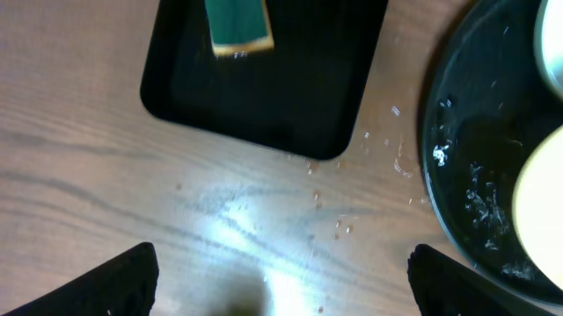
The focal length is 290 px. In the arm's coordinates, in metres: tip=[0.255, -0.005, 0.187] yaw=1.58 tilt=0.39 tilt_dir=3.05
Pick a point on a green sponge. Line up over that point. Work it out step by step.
Green sponge: pixel (237, 25)
Going straight down, the gripper lands at: (273, 178)
Error right in the picture ≈ -0.034 m
Error up in the picture ≈ 0.143 m
Picture right, in the arm's axes = (cos(yaw), sin(yaw)) = (cos(1.58), sin(1.58)) = (-0.009, 1.000)
Picture up, in the arm's axes = (-sin(yaw), cos(yaw)) = (-1.000, -0.009)
Move = error right × picture right + error up × picture up = -0.034 × (-0.009, 1.000) + 0.143 × (-1.000, -0.009) = (-0.143, -0.035) m
New position = tip + move = (0.255, -0.005) + (-0.143, -0.035) = (0.112, -0.040) m
Length of the move = √((-0.143)² + (-0.035)²) = 0.147 m
Lined up to begin with (within 0.02 m)? 0.147 ≥ 0.02, so no
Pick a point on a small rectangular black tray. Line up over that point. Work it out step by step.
Small rectangular black tray: pixel (264, 96)
Going straight down, the gripper lands at: (273, 178)
Error right in the picture ≈ -0.010 m
Error up in the picture ≈ 0.083 m
Picture right, in the arm's axes = (cos(yaw), sin(yaw)) = (cos(1.58), sin(1.58)) = (-0.009, 1.000)
Picture up, in the arm's axes = (-sin(yaw), cos(yaw)) = (-1.000, -0.009)
Move = error right × picture right + error up × picture up = -0.010 × (-0.009, 1.000) + 0.083 × (-1.000, -0.009) = (-0.083, -0.011) m
New position = tip + move = (0.255, -0.005) + (-0.083, -0.011) = (0.172, -0.016) m
Length of the move = √((-0.083)² + (-0.011)²) = 0.084 m
Lined up to begin with (within 0.02 m)? 0.084 ≥ 0.02, so no
